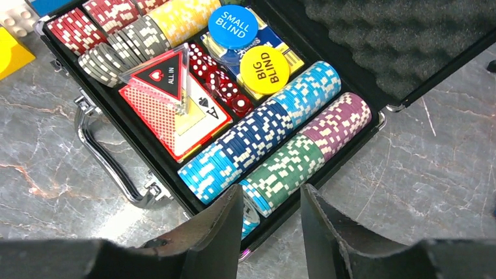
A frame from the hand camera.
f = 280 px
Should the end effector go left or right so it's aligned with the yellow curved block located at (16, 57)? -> left
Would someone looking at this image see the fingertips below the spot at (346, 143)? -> yes
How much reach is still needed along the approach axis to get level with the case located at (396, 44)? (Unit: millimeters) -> 145 millimeters
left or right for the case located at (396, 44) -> right
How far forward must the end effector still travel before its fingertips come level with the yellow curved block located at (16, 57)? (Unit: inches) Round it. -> 7 inches
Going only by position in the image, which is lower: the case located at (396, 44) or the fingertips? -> the fingertips
